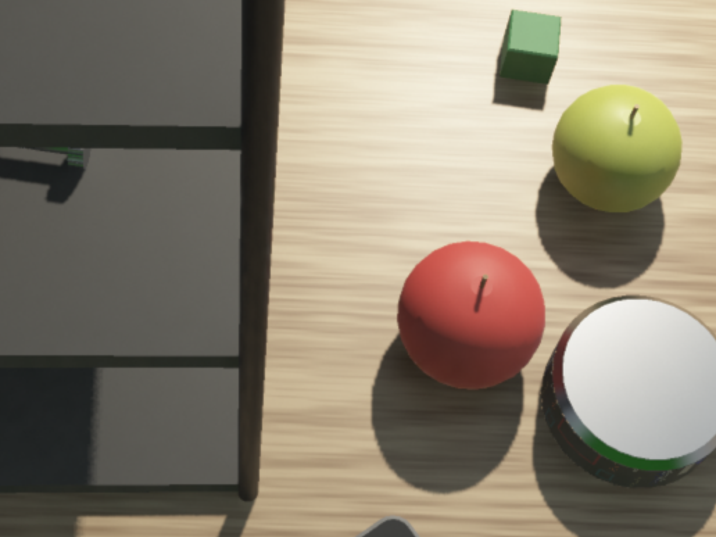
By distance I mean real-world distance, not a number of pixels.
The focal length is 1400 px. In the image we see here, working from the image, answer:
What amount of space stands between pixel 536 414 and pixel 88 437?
0.207m

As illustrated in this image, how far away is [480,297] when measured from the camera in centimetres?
61.1

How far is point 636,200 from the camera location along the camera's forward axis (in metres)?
0.672

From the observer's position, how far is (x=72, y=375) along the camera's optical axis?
63.4 centimetres

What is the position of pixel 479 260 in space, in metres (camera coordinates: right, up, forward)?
(0.054, 0.004, 0.620)

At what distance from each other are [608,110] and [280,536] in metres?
0.251

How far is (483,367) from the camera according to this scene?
2.020 feet

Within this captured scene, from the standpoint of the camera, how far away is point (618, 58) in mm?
748

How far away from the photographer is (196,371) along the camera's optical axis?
640 millimetres

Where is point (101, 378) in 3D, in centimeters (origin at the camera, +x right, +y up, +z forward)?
(-11.6, -5.0, 63.5)

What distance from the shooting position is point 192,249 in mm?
498

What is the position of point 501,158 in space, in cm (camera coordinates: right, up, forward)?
(7.4, 5.6, 71.5)

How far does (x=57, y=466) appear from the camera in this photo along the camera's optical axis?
0.615m

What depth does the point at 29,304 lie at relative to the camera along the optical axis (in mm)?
484
